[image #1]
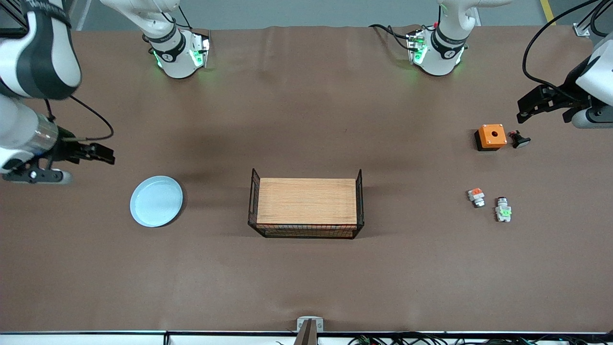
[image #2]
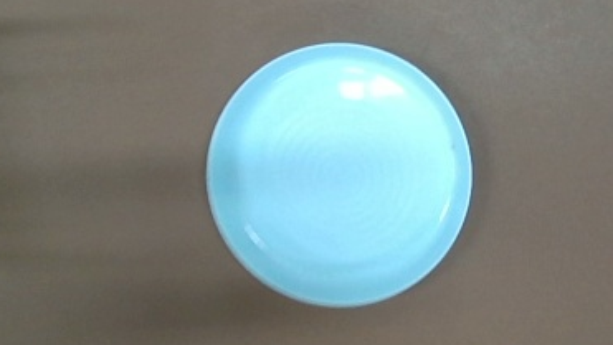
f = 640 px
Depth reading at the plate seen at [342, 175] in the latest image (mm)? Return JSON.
{"result_mm": 457}
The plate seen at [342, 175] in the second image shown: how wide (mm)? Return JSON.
{"result_mm": 188}
